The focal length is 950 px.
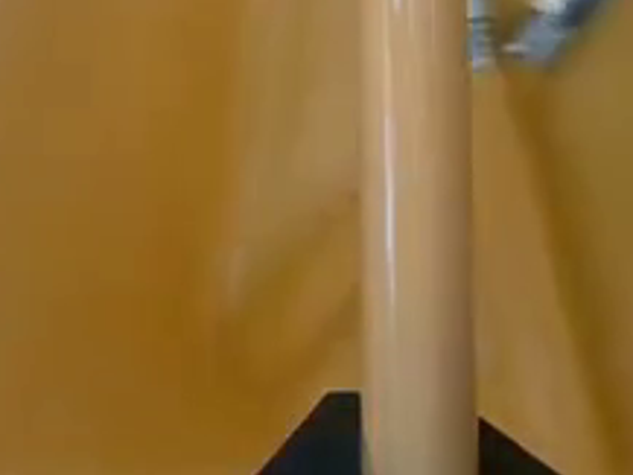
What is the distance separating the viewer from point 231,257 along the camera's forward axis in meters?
0.220

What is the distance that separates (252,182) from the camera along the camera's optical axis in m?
0.217

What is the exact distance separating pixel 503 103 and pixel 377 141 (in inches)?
4.77

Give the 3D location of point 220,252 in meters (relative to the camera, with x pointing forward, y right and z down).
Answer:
(0.219, -0.022, 0.004)

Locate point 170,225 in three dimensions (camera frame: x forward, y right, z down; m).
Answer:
(0.211, -0.033, -0.002)

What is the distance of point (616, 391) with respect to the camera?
19.9 cm

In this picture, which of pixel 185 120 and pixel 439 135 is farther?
pixel 185 120

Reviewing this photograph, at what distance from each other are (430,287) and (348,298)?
13.5 cm

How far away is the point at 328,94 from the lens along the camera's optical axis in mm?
208

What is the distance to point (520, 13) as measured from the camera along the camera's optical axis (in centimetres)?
19.4

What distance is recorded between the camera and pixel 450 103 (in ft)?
0.270

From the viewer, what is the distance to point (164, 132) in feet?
0.674

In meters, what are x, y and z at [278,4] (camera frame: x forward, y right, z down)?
(0.210, -0.009, -0.051)

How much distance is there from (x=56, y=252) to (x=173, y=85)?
1.73 inches

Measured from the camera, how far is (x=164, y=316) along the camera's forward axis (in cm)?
21.2

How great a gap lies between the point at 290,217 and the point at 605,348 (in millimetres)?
74

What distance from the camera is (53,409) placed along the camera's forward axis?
192mm

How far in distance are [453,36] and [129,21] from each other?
12.5 cm

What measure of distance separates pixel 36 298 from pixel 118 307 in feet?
0.065
